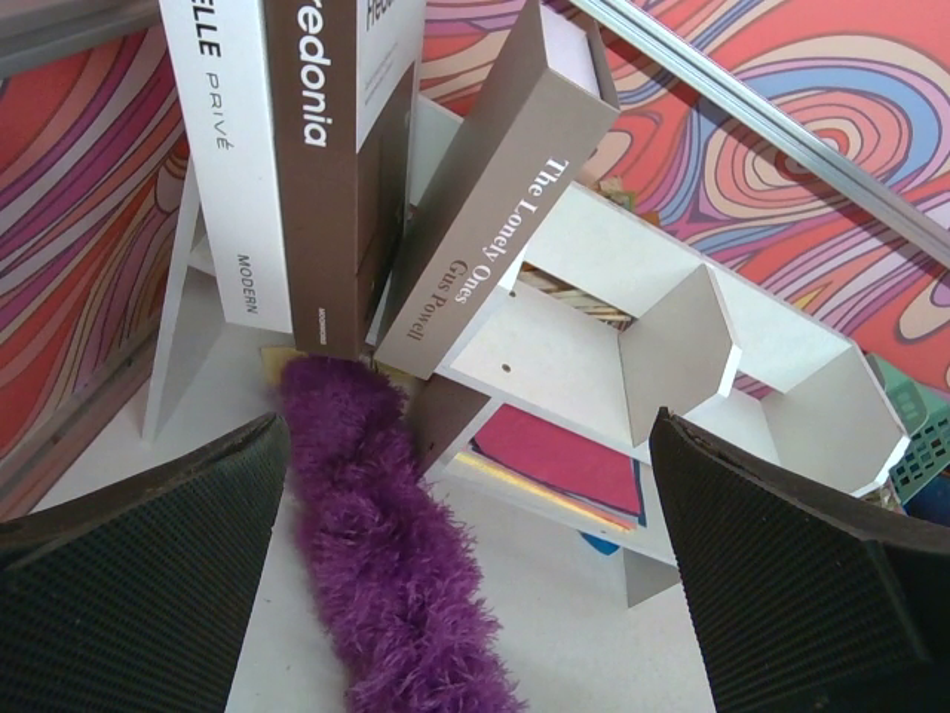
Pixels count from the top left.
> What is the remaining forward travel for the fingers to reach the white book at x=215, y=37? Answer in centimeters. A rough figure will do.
18cm
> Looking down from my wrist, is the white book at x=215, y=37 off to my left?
Yes
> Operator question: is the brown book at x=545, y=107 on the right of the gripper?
Yes
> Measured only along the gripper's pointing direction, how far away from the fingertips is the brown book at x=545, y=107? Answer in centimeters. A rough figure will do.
18cm
